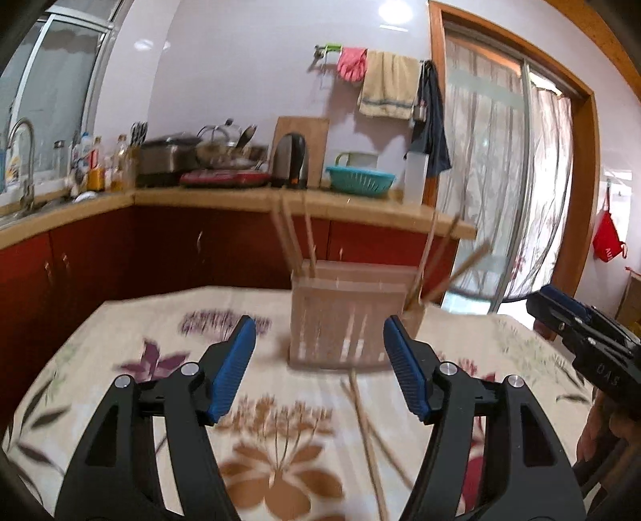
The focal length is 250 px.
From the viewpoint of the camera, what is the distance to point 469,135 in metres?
1.161

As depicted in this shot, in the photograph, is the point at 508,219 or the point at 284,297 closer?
the point at 284,297

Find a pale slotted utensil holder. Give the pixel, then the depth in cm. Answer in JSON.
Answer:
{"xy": [344, 324], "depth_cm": 29.9}

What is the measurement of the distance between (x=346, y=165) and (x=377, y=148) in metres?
0.226

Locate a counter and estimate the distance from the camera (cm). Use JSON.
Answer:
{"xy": [224, 200], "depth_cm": 65.5}

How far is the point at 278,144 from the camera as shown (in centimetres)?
89.1

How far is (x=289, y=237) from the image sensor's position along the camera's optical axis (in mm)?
247

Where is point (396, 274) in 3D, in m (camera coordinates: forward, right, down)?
(0.343, 0.110, 0.023)

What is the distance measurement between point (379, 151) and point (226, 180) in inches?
28.56

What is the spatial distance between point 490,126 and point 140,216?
6.246 ft

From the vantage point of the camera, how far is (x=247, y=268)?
72.8cm

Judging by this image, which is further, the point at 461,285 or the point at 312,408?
the point at 461,285

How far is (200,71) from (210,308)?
1417 millimetres

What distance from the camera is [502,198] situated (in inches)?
47.79

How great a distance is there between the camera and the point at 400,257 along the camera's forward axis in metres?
0.661

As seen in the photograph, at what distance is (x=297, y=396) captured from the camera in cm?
28.3

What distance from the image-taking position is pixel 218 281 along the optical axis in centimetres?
75.6

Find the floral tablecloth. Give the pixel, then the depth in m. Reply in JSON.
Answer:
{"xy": [132, 320], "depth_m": 0.355}

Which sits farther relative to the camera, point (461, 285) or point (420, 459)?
point (461, 285)

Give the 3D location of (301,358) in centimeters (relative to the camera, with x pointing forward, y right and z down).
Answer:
(32.1, -2.6, 13.8)
